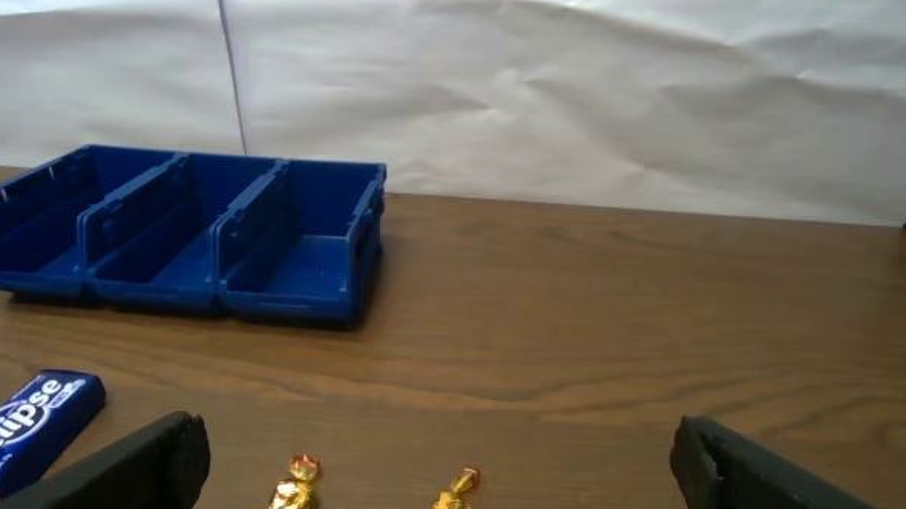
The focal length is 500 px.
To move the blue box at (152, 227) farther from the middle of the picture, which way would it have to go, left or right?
Left
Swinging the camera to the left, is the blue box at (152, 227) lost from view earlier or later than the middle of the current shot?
Later
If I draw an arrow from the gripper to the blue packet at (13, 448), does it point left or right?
Left
